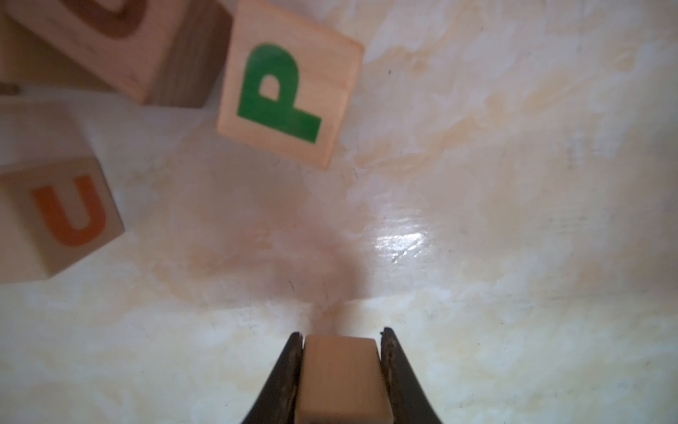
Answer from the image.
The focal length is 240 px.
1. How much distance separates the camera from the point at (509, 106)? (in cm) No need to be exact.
9
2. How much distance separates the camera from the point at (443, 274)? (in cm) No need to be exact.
11
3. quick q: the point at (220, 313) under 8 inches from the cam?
Yes.
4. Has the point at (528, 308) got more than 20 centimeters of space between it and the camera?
No.
